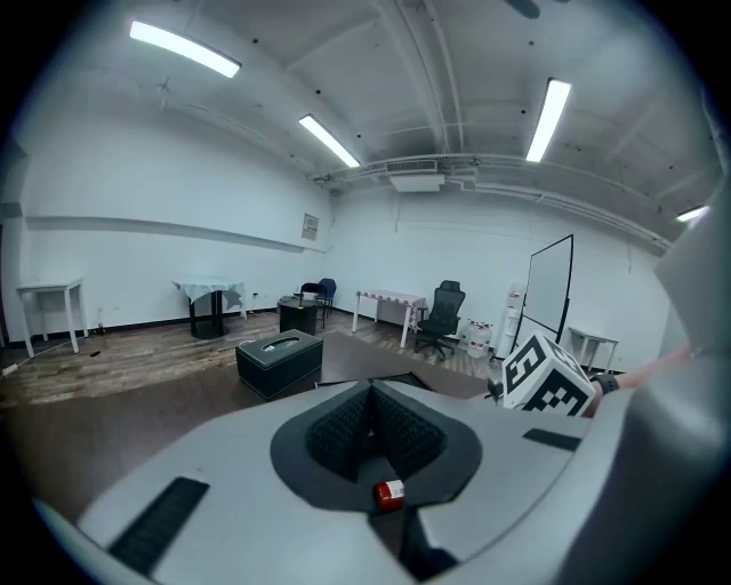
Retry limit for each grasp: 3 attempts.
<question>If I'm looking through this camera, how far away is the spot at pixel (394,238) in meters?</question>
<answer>3.86 meters</answer>
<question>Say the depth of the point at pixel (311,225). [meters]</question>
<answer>4.07 meters</answer>
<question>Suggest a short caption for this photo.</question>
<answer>Gripper's view of a sparsely furnished room</answer>
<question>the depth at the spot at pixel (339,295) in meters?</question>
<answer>4.56 meters</answer>
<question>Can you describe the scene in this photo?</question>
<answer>A wide fisheye view shows a white-walled room with a wood-look floor, long ceiling lights, several small tables, chairs and a whiteboard. In the foreground is a grey gripper with dark jaws above a brown tabletop that holds a dark tissue box. On the right, a person's arm is near a white cube with black square markers.</answer>
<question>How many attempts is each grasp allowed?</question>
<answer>Each grasp is allowed 3 attempts.</answer>
